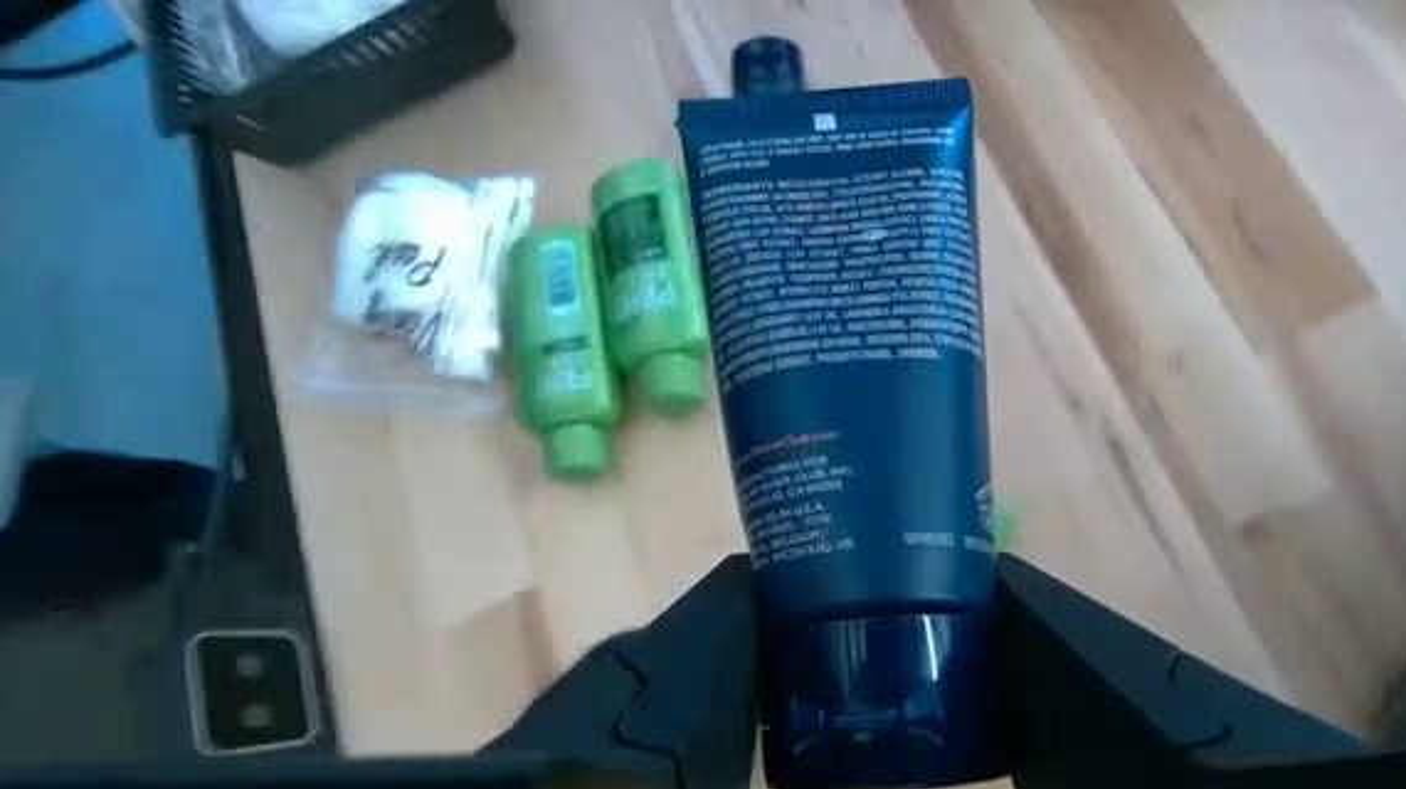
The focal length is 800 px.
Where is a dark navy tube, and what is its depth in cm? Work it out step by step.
Location: (839, 371)
Opposite edges: (726, 421), (984, 404)
Apparent size = √((984 − 726)² + (421 − 404)²) = 259 px
Actual size ≈ 3.1 cm
Depth = focal length × actual size ÷ apparent size = 800 × 3.1 ÷ 259 = 9.6 cm
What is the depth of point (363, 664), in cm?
30.6
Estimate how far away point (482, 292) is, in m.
0.313
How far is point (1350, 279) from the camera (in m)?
0.260
